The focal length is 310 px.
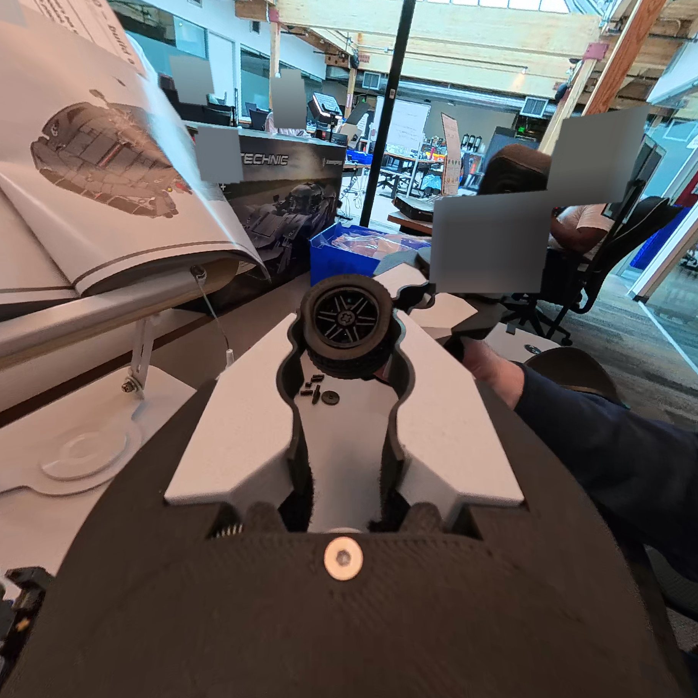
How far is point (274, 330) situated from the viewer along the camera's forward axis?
4.53 inches

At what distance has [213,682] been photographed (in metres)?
0.038

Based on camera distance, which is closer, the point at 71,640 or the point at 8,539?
the point at 71,640

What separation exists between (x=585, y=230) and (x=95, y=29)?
208.6cm

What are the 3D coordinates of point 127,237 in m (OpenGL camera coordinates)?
(-0.139, 0.070, -0.190)

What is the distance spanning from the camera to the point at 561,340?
2306 millimetres

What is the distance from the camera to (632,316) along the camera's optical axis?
311.4 centimetres

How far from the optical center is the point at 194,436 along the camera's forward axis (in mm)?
74

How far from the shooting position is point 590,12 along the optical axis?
4.363m

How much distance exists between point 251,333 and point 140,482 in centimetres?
44.5

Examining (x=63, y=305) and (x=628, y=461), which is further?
(x=628, y=461)

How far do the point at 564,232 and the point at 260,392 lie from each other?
2112 mm

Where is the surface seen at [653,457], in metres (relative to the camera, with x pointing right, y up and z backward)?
(0.262, -0.093, -0.270)

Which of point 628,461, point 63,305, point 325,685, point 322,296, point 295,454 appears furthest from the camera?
point 628,461

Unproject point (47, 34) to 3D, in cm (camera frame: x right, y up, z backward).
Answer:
(-20.2, 21.1, -20.1)

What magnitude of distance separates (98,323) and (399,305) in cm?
19.7

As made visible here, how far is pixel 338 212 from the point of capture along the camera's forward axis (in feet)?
12.690

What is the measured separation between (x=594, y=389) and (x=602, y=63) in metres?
6.841

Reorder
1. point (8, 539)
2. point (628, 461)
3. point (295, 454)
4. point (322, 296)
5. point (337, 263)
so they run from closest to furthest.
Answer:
point (295, 454) < point (322, 296) < point (8, 539) < point (628, 461) < point (337, 263)

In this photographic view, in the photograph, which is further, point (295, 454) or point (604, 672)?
point (295, 454)

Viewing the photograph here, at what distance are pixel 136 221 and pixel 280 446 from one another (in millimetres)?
204

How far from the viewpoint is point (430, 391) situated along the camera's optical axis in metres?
0.088

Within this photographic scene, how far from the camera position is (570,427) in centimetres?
27.2
